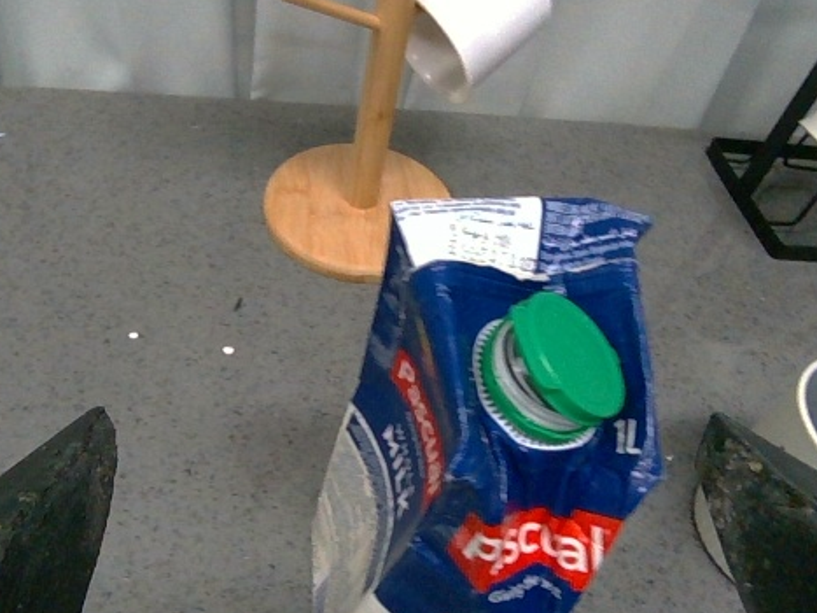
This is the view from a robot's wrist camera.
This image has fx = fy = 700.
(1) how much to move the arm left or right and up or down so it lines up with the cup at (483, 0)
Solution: Right: 0.069 m, up: 0.024 m
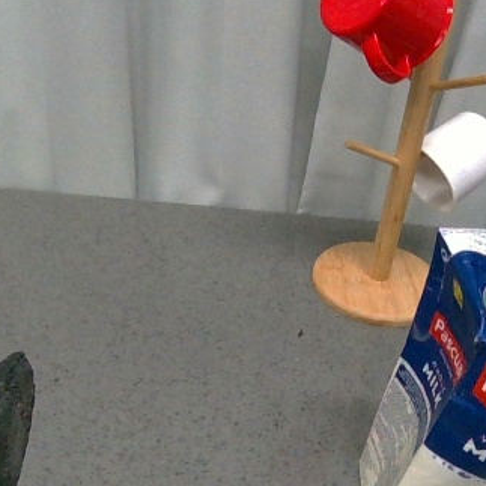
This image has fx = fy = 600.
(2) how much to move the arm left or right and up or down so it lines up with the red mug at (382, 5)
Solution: Right: 0.098 m, up: 0.018 m
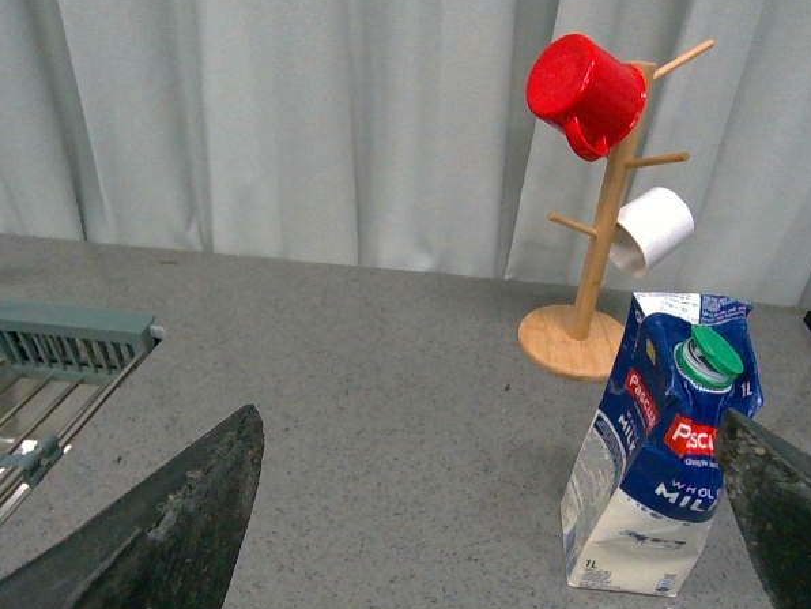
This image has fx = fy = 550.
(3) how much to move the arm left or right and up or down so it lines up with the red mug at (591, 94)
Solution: Right: 0.108 m, up: 0.015 m
